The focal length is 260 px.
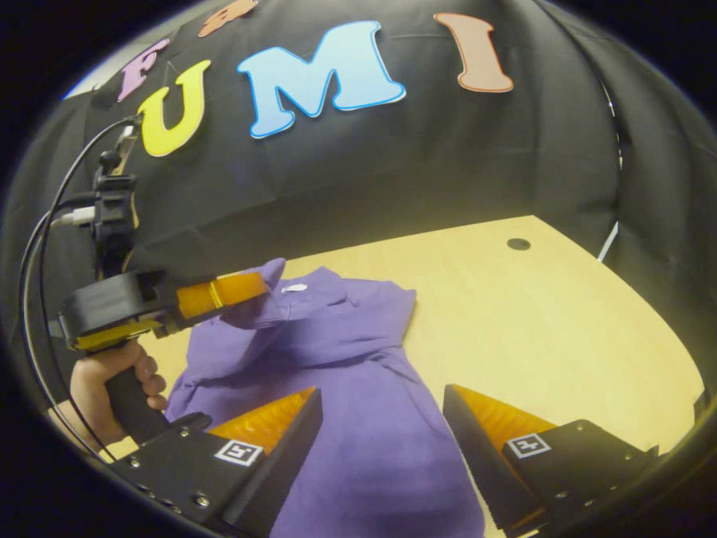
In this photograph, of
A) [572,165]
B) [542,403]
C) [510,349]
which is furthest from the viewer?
[572,165]

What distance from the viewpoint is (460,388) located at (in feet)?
0.417

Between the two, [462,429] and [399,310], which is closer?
[462,429]

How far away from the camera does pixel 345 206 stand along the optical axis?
55.1 cm

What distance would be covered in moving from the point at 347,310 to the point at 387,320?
0.090 m

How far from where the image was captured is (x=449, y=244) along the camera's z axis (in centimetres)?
49.5

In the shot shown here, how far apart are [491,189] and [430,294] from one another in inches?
13.40

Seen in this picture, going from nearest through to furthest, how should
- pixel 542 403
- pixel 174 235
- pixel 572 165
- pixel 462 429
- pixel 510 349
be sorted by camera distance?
pixel 462 429 → pixel 542 403 → pixel 510 349 → pixel 572 165 → pixel 174 235

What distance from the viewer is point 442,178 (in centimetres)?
49.9

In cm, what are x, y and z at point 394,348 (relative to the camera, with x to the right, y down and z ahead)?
(4.2, 10.9, 29.1)

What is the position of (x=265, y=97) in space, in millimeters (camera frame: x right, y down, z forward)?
(-211, -420, 406)

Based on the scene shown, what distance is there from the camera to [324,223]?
57.8 cm

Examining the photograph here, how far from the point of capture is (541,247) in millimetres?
410

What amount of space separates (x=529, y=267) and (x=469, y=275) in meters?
0.115

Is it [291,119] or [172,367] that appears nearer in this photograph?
[172,367]

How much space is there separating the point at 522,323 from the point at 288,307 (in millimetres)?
390

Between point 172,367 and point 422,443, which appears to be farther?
point 172,367

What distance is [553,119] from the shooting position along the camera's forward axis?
0.368 metres

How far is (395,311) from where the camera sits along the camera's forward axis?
0.333 m

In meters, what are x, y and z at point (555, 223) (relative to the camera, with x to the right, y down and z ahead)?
(0.510, -0.142, 0.511)

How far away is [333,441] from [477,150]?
0.624 metres

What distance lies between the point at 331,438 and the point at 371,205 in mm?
495

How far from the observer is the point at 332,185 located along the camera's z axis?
52.3cm
